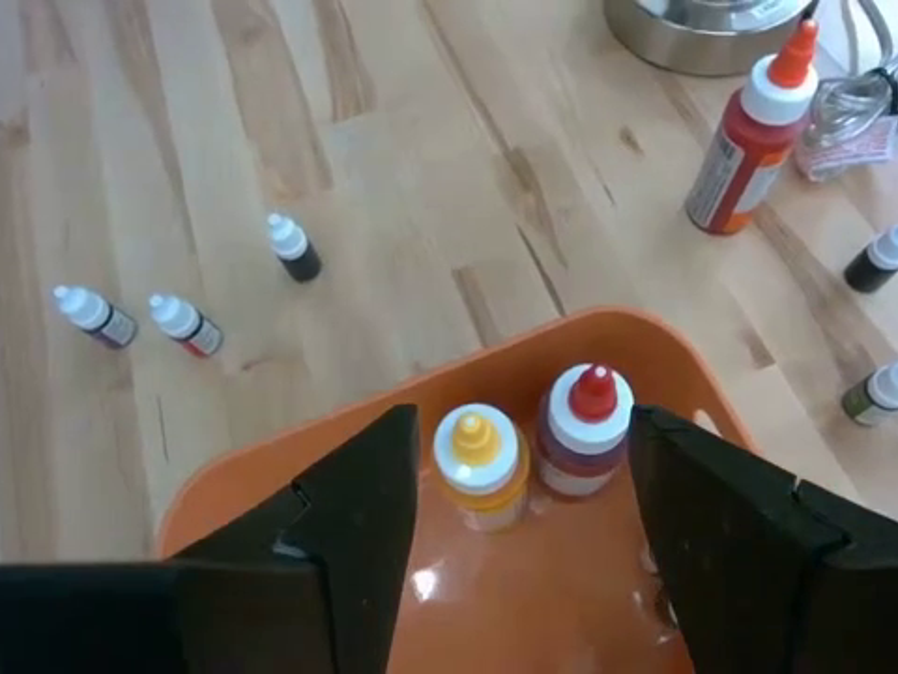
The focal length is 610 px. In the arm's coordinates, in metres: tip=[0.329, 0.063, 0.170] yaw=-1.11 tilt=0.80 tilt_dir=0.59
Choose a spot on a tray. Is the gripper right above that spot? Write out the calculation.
Tray: at (530, 598)
Going straight down, the gripper lands at: (555, 542)
Gap right in the image ≈ -0.011 m
Gap up in the image ≈ -0.022 m
Image right, in the arm's axes = (cos(yaw), sin(yaw)) = (cos(-1.11), sin(-1.11)) = (0.445, -0.896)
Image up, in the arm's axes = (-sin(yaw), cos(yaw)) = (0.896, 0.445)
Move = gap right × image right + gap up × image up = -0.011 × (0.445, -0.896) + (-0.022) × (0.896, 0.445) = (-0.025, 0.000) m
New position = tip + move = (0.329, 0.063) + (-0.025, 0.000) = (0.304, 0.063) m
Length of the move = √((-0.025)² + 0.000²) = 0.025 m
Lined up (within 0.02 m)? 0.025 ≥ 0.02, so no
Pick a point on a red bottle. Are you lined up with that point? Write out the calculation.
Red bottle: at (764, 122)
Going straight down, the gripper lands at: (555, 542)
Gap right in the image ≈ 0.097 m
Gap up in the image ≈ 0.161 m
Image right, in the arm's axes = (cos(yaw), sin(yaw)) = (cos(-1.11), sin(-1.11)) = (0.445, -0.896)
Image up, in the arm's axes = (-sin(yaw), cos(yaw)) = (0.896, 0.445)
Move = gap right × image right + gap up × image up = 0.097 × (0.445, -0.896) + 0.161 × (0.896, 0.445) = (0.187, -0.015) m
New position = tip + move = (0.329, 0.063) + (0.187, -0.015) = (0.516, 0.048) m
Length of the move = √(0.187² + (-0.015)²) = 0.188 m
Lined up (within 0.02 m)? 0.188 ≥ 0.02, so no
